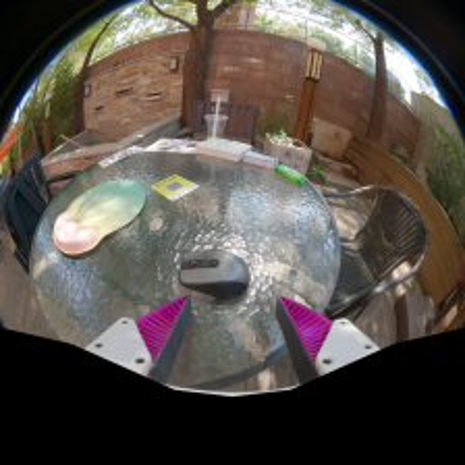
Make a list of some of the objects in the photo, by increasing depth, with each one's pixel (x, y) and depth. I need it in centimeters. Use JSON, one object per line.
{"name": "black computer mouse", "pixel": [221, 275], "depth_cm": 21.4}
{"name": "green mouse pad", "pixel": [111, 206], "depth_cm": 32.2}
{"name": "yellow card", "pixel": [177, 185], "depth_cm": 40.0}
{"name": "green marker", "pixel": [285, 171], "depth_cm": 48.6}
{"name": "white book", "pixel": [229, 150], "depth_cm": 52.6}
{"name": "clear plastic cup", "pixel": [223, 119], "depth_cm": 58.4}
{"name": "potted plant", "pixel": [291, 152], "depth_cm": 160.7}
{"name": "potted plant", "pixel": [316, 169], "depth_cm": 226.3}

